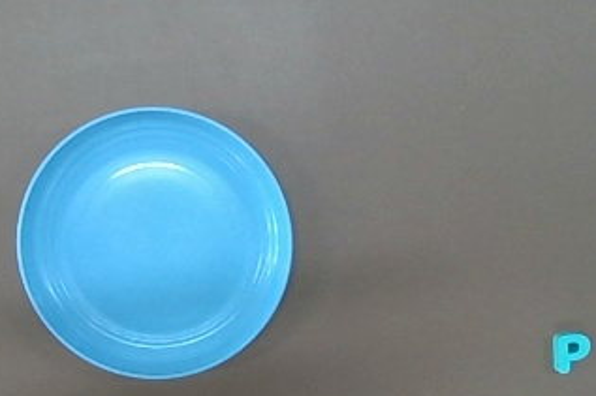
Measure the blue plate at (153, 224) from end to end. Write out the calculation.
Real size ≈ 19.5 cm
Opposite edges: (17, 243), (290, 243)
Apparent size = 290 − 17 = 273 px
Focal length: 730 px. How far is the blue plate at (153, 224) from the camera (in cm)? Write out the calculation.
Depth = focal length × real size ÷ apparent size = 730 × 19.5 ÷ 273 = 52.1 cm
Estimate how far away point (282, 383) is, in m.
0.564
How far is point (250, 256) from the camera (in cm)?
53.9
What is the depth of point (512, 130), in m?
0.535
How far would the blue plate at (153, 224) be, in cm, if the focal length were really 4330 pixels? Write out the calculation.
Depth = focal length × real size ÷ apparent size = 4330 × 19.5 ÷ 273 = 309.3 cm
